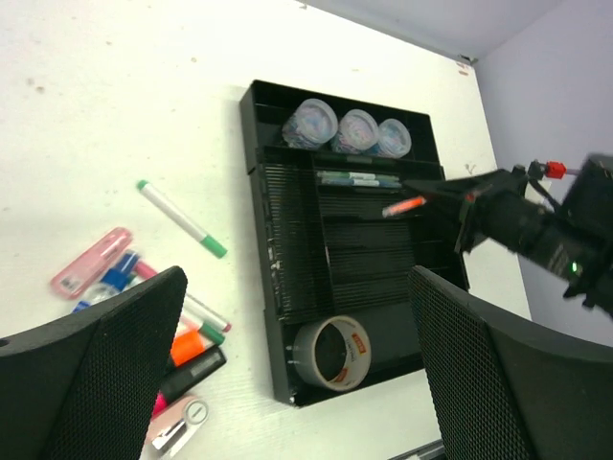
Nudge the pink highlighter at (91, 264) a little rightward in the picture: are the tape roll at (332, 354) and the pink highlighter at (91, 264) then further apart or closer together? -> closer together
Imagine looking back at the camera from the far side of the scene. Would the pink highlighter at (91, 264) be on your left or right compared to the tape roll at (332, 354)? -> right
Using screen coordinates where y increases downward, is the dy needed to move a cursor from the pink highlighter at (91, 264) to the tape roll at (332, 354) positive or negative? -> positive
